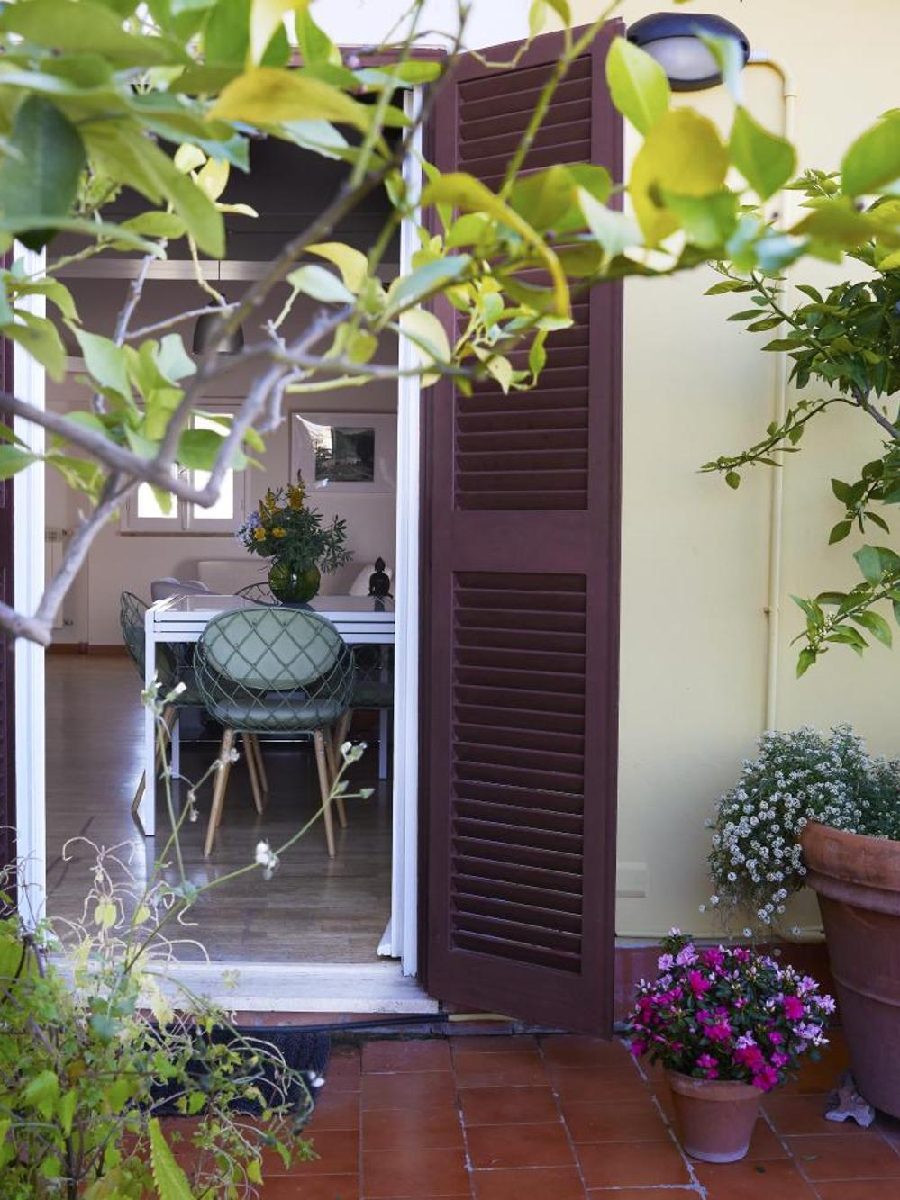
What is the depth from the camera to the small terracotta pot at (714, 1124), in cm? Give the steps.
Edge pixels: (668, 1093), (764, 1094)
Physical size parallel to the image plane ≈ 19.4 cm
Size in the image = √((764 − 668)² + (1094 − 1093)²) = 96 px
Focal length ≈ 1510 px
Distance from the camera = focal length × physical size / size in the image = 1510 × 19.4 / 96 = 305.1 cm
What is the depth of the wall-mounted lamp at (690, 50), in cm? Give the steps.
Edge pixels: (626, 38), (747, 38)
Physical size parallel to the image plane ≈ 26.7 cm
Size in the image = 747 − 626 = 121 px
Distance from the camera = focal length × physical size / size in the image = 1510 × 26.7 / 121 = 333.2 cm
